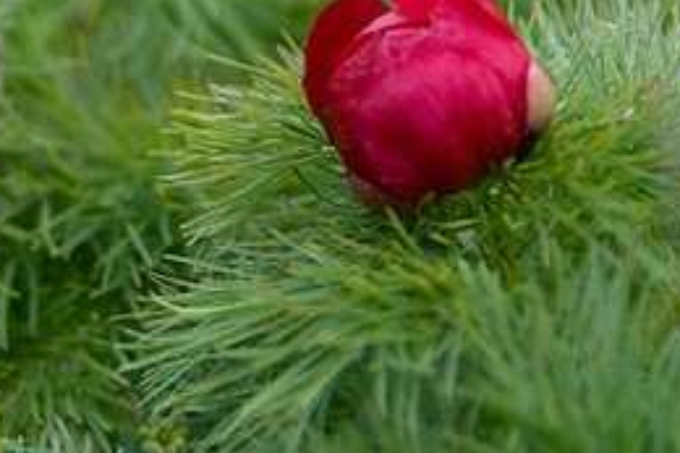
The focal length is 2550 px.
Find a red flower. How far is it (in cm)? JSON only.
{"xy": [422, 87], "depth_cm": 44.3}
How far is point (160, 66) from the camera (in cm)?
57.9
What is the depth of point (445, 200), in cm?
45.7
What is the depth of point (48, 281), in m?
0.537
